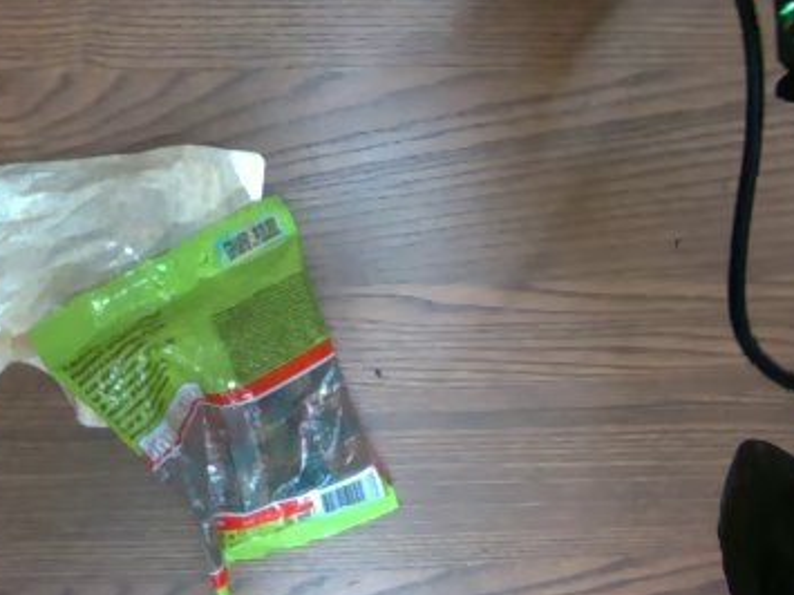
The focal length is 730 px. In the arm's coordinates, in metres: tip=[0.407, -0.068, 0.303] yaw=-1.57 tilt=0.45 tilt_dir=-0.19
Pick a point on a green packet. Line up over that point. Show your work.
Green packet: at (186, 347)
Spot straight below the gripper: (277, 281)
Offset right in the picture: about -0.045 m
Offset up in the picture: about -0.032 m
Picture right, in the arm's axes = (cos(yaw), sin(yaw)) = (cos(-1.57), sin(-1.57)) = (0.001, -1.000)
Picture up, in the arm's axes = (-sin(yaw), cos(yaw)) = (1.000, 0.001)
Move = offset right * picture right + offset up * picture up = -0.045 * (0.001, -1.000) + (-0.032) * (1.000, 0.001) = (-0.032, 0.045) m
New position = tip + move = (0.407, -0.068) + (-0.032, 0.045) = (0.375, -0.023) m
Length of the move = sqrt((-0.032)^2 + 0.045^2) = 0.055 m
Lined up to begin with (within 0.02 m)? 0.055 >= 0.02, so no
